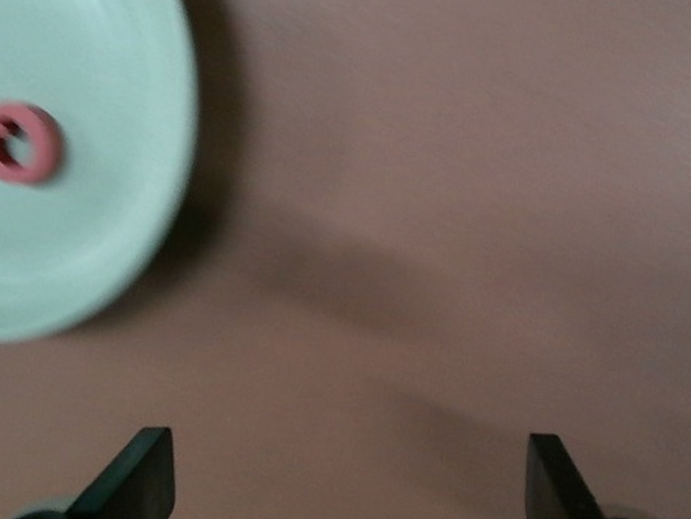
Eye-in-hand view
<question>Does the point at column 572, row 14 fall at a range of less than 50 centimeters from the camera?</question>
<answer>Yes.</answer>
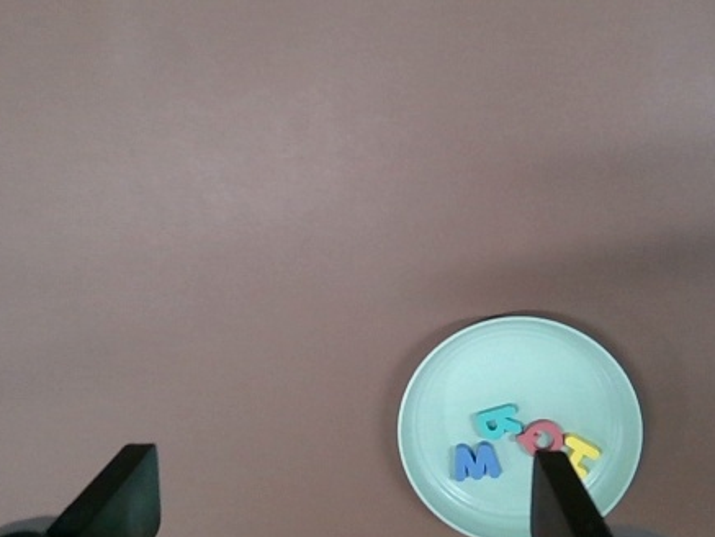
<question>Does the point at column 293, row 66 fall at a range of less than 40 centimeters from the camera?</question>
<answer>No.</answer>
